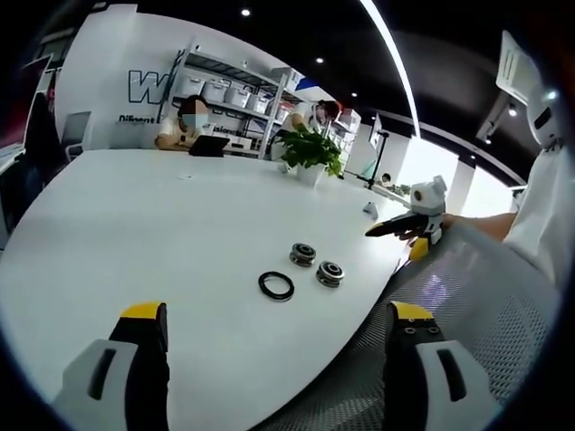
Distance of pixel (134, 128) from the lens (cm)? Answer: 168.5 cm.
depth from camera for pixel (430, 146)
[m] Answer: 4.086 m.
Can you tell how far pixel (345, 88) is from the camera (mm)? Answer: 3925 mm.
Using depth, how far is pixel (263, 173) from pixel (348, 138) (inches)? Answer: 171.8 in.
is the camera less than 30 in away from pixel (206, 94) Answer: No.
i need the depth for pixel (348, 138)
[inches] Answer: 179.5 in.
